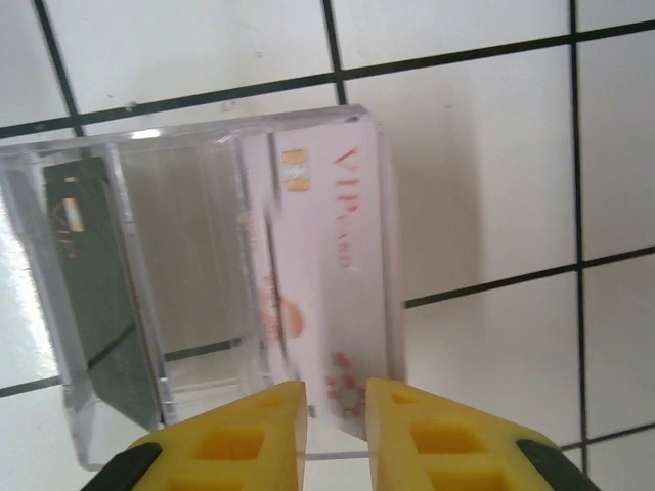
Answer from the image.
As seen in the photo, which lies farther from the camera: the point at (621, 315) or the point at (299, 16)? the point at (621, 315)
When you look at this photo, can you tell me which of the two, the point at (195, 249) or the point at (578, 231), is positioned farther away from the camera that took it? the point at (578, 231)
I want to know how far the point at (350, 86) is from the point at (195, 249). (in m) 0.09 m
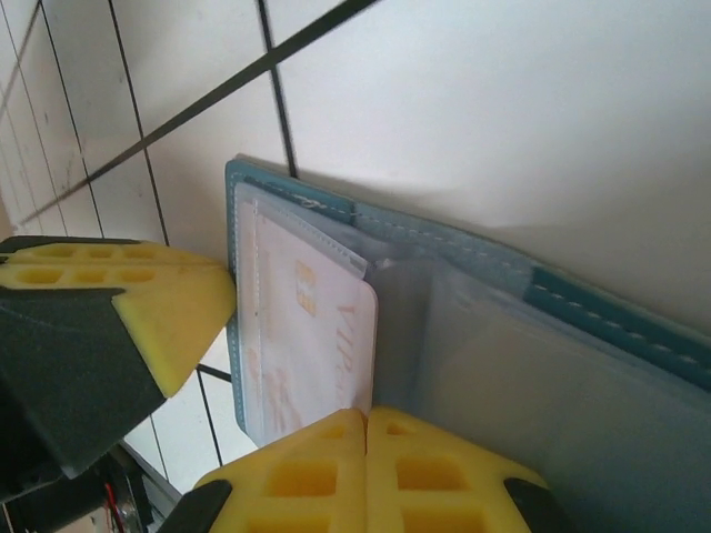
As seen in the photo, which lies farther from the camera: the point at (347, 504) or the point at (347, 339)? the point at (347, 339)
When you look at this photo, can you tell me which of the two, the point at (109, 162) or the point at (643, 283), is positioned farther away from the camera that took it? the point at (109, 162)
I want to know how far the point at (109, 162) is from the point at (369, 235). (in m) 0.19 m
